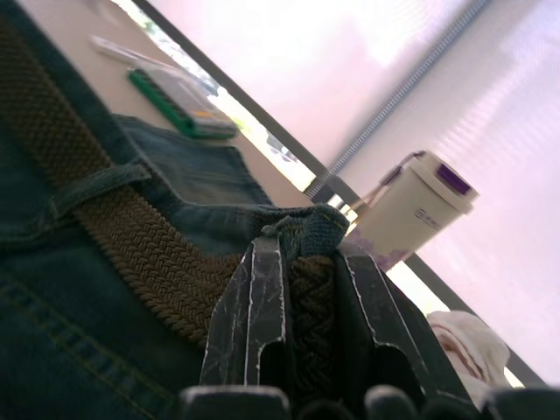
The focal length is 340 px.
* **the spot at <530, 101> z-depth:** 25 inches
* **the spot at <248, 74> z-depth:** 35 inches
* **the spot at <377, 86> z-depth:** 30 inches
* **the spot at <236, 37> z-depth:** 35 inches
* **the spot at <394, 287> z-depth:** 3 inches
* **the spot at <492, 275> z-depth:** 26 inches
